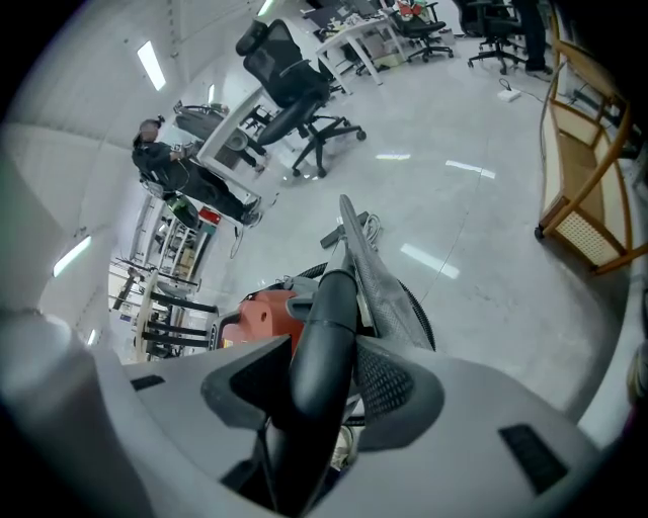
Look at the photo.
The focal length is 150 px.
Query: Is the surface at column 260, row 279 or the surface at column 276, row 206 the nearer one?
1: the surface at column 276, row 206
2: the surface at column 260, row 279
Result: 2
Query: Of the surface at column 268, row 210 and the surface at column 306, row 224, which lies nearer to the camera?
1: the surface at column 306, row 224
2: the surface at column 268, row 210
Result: 1
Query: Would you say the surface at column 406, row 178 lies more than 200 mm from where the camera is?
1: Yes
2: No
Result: 1
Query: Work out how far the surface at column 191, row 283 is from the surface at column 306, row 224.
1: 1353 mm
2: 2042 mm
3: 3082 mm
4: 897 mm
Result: 3
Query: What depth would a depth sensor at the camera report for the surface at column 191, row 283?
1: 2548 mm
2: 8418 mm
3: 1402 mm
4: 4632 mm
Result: 1
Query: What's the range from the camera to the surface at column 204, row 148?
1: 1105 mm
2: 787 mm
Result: 2
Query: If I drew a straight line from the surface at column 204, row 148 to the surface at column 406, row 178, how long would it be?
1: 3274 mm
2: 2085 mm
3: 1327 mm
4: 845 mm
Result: 3
